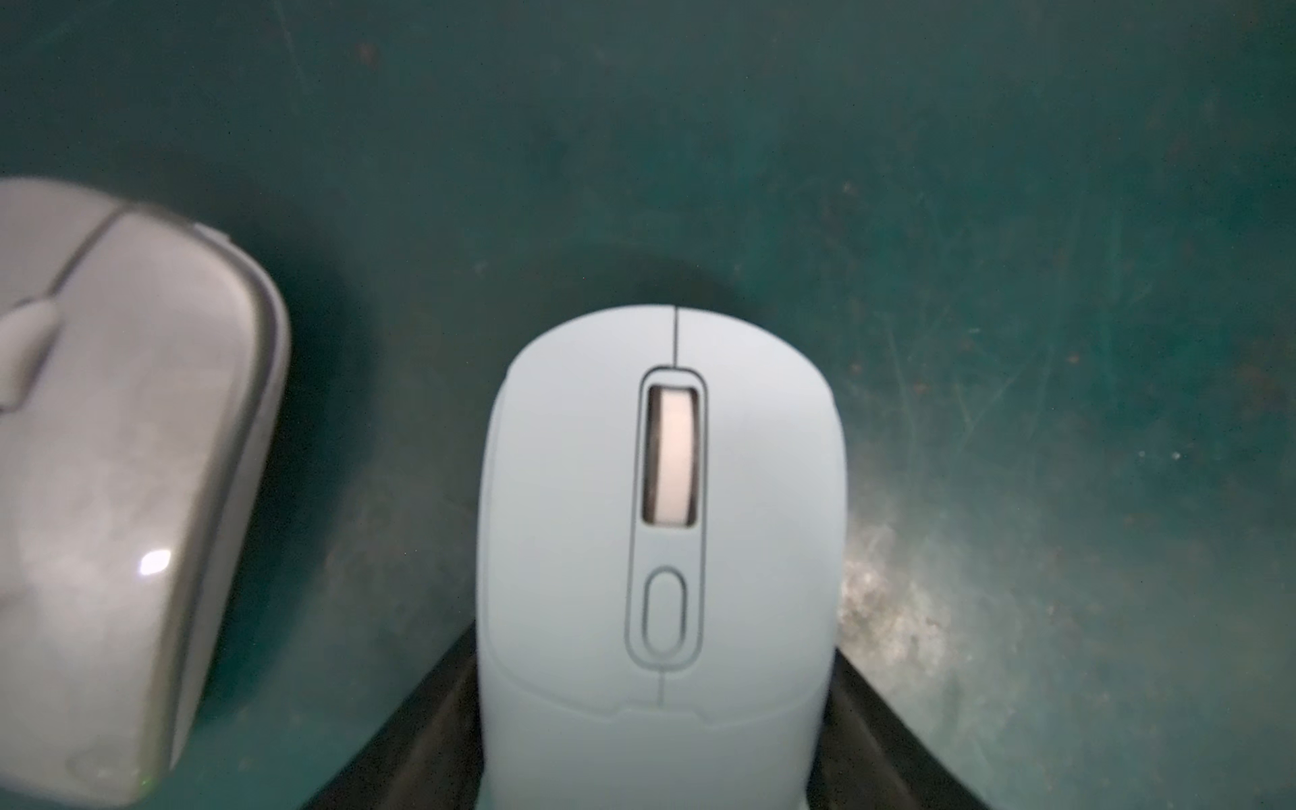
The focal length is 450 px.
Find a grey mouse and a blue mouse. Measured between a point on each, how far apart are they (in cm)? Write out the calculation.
Grey mouse: pixel (119, 491), depth: about 6.9 cm
Blue mouse: pixel (663, 491), depth: about 6.5 cm
Offset in the image plane: about 8.3 cm
Depth offset = 6.9 - 6.5 = 0.4 cm
Total distance = sqrt(offset in the image plane^2 + depth offset^2) = sqrt(8.3^2 + 0.4^2) = 8.3 cm
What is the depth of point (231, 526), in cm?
8.0
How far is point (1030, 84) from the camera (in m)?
0.085
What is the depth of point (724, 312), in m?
0.090
